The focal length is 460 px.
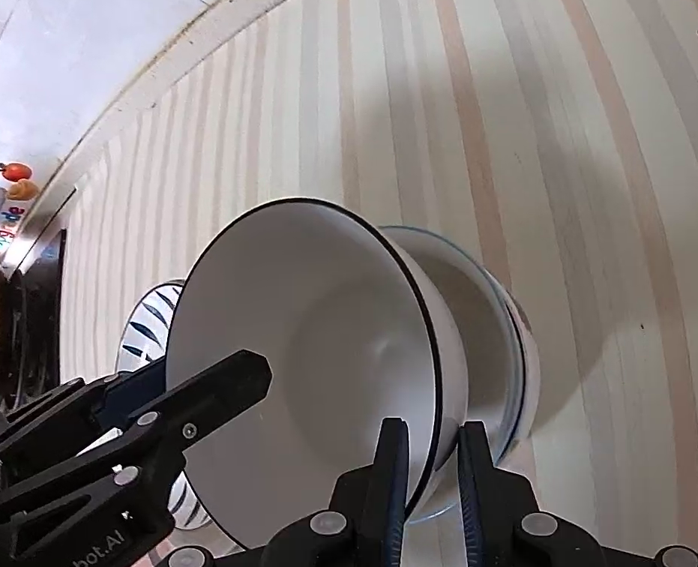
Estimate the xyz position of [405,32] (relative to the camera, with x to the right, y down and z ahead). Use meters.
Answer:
(0.033, -0.179, 0.294)

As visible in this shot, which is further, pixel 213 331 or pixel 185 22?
pixel 185 22

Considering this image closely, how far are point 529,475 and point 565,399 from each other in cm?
4.2

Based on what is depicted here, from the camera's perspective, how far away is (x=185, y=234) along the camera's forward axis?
0.409 m

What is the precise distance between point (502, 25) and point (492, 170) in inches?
4.08

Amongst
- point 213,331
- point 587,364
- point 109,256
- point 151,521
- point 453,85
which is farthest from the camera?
point 109,256

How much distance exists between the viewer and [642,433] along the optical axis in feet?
0.565

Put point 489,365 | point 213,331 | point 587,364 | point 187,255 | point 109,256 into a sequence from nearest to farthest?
point 489,365, point 213,331, point 587,364, point 187,255, point 109,256

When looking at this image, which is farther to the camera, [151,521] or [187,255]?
[187,255]

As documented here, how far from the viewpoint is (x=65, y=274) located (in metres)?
0.630

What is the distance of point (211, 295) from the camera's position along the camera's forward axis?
0.551ft

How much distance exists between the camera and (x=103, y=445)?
0.117m

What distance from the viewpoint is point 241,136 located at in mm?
382

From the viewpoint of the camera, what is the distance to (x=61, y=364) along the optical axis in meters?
0.601

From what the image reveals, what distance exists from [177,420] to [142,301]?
249 mm

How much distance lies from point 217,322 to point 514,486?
0.122m

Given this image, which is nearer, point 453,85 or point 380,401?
point 380,401

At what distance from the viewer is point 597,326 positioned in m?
0.194

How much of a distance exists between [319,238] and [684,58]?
0.214 meters

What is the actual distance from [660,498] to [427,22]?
321 mm

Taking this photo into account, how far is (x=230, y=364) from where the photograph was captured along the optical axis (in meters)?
0.151

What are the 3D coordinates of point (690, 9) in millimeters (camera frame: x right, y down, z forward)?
(184, -165, 176)

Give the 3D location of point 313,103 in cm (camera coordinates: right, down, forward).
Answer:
(-3.0, -13.6, 33.3)
